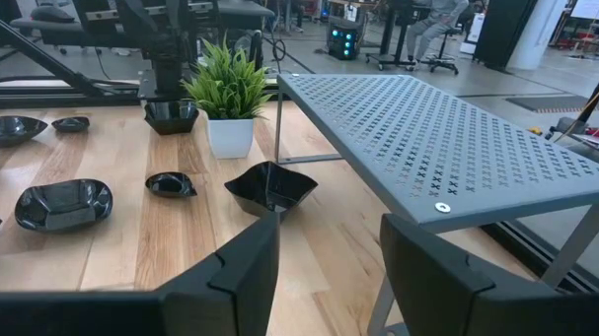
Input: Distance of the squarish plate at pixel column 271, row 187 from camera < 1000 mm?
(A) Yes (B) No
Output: (A)
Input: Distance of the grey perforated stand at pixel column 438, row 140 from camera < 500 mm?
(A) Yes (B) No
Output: (A)
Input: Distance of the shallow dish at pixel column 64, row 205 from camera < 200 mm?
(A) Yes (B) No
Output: (B)
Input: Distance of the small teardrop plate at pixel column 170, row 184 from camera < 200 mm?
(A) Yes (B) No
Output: (B)
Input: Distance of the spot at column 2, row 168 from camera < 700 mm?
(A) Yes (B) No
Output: (A)
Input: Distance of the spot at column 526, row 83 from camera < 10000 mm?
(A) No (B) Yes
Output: (B)
